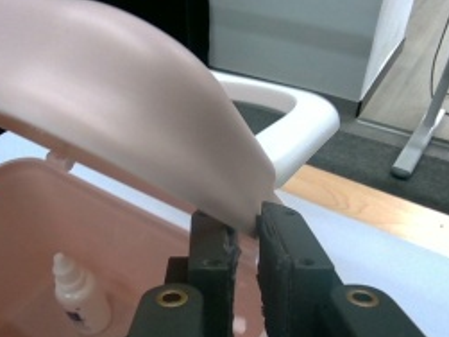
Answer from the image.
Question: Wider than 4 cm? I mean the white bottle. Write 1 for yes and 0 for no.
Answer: 0

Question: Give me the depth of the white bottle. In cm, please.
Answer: 28.6 cm

